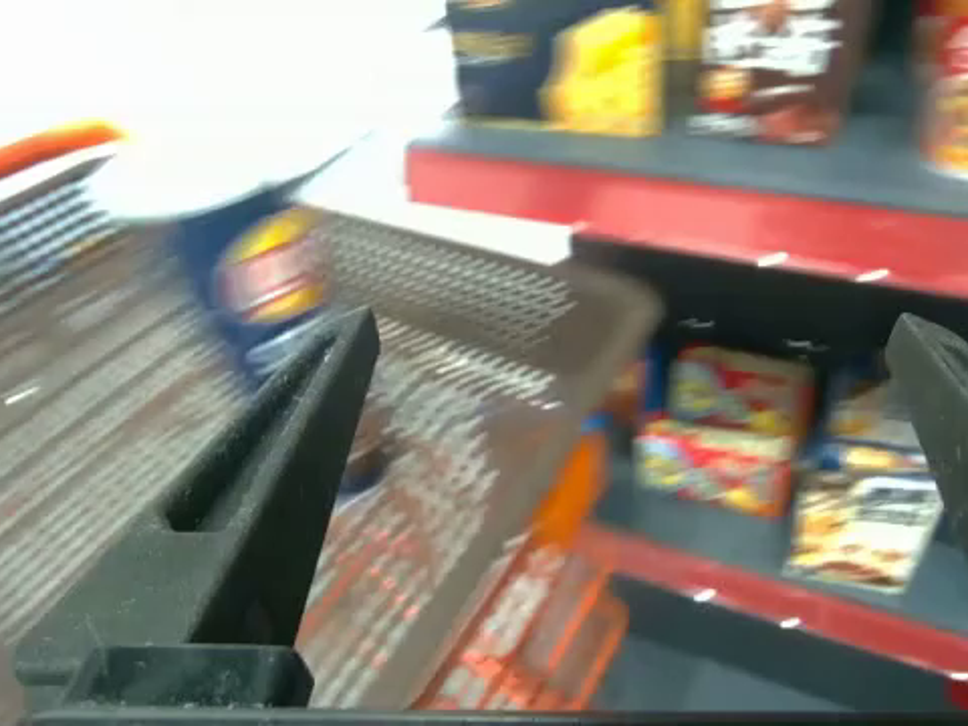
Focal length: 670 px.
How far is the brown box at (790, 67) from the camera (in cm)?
40.4
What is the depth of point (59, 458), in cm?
41.1
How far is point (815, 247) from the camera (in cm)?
40.3
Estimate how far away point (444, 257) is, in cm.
44.4
